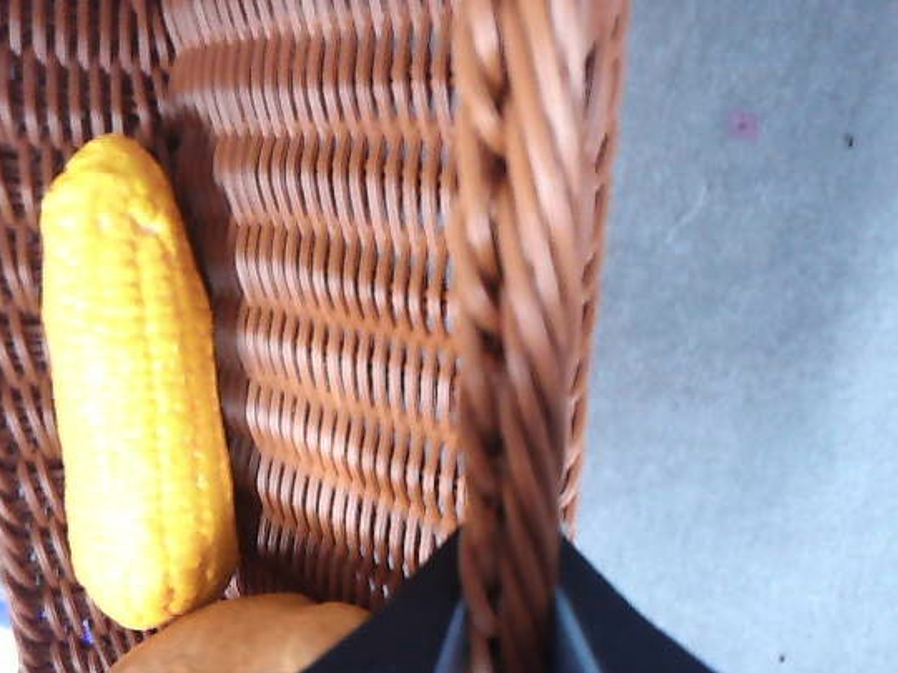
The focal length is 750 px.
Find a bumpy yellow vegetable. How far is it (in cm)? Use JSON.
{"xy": [138, 374], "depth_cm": 20.1}
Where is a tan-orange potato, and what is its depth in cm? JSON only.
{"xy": [238, 638], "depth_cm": 19.0}
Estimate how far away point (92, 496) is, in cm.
20.3
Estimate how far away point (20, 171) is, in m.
0.214
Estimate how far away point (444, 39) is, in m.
0.165
